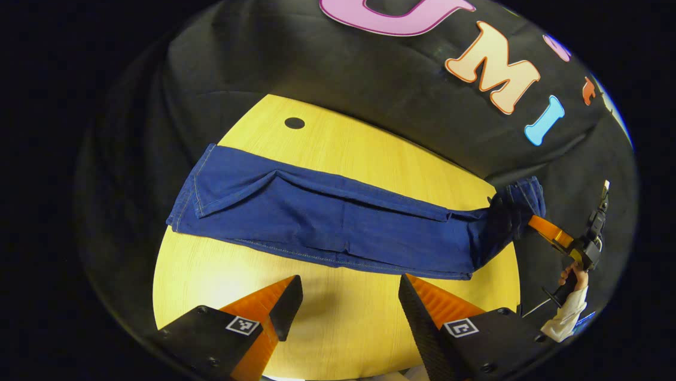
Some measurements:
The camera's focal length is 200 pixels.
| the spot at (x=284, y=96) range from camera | 20.3 cm |
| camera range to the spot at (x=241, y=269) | 10.8 cm |
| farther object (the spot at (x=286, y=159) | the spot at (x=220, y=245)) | the spot at (x=286, y=159) |
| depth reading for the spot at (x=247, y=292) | 10.2 cm |
